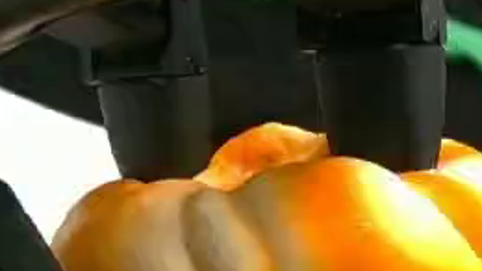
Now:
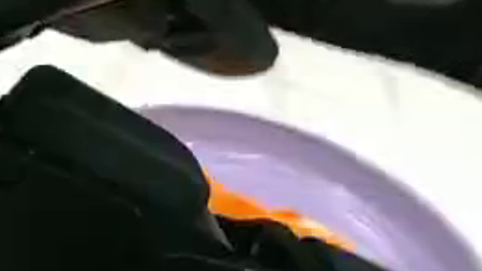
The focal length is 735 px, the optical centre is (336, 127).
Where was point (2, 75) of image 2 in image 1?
out of view
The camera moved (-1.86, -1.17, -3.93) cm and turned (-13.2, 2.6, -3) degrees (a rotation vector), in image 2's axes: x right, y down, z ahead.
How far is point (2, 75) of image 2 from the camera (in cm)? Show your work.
In image 1: out of view, so can't triangulate
Depth ≈ 35.2 cm
